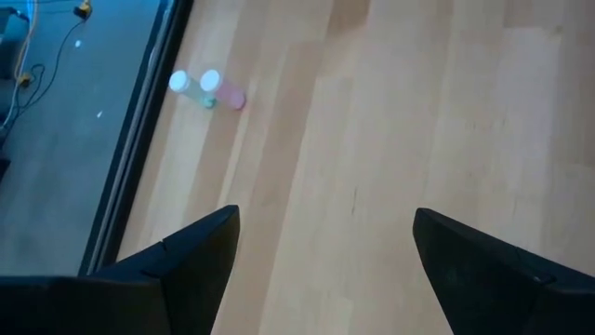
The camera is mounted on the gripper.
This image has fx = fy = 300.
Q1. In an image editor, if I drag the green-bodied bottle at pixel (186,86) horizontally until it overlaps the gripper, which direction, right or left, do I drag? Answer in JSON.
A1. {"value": "right"}

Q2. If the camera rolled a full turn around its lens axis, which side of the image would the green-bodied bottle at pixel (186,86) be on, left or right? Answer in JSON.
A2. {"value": "left"}

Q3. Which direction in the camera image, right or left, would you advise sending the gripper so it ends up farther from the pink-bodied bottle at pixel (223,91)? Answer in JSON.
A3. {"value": "right"}

